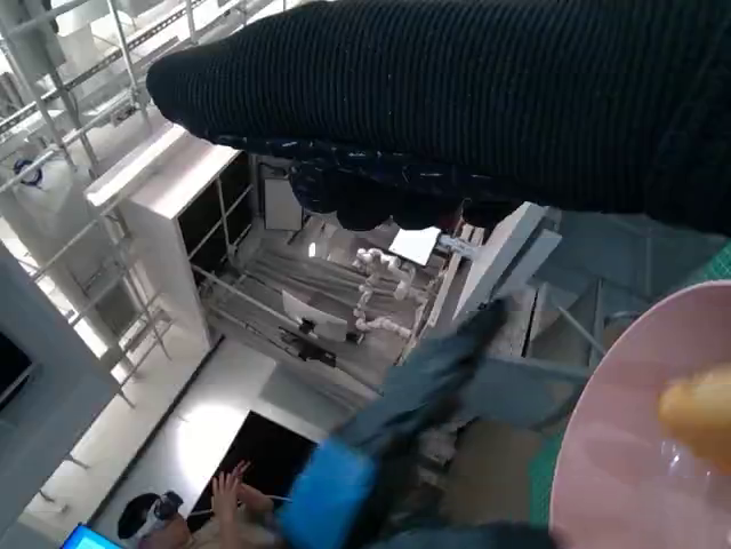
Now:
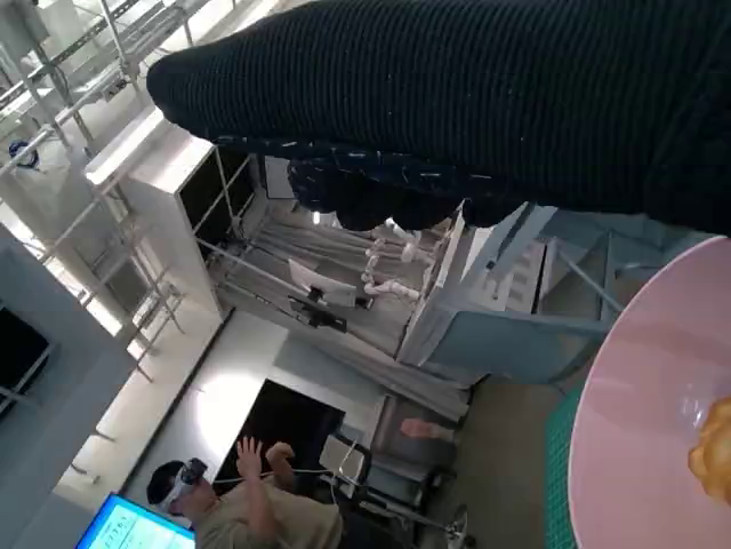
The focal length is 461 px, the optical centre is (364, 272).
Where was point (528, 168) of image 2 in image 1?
on the gripper
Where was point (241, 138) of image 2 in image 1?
on the gripper
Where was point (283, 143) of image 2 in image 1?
on the gripper
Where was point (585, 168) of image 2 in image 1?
on the gripper
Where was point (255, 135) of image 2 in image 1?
on the gripper
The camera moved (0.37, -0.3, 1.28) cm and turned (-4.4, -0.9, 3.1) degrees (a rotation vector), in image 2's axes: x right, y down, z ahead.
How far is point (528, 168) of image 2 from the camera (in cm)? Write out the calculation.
Same point in image 1: it moves with the camera, so can't triangulate
Depth by eye ≈ 6.7 cm
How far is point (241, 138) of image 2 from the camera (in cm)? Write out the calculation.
Same point in image 1: it moves with the camera, so can't triangulate
Depth by eye ≈ 8.5 cm
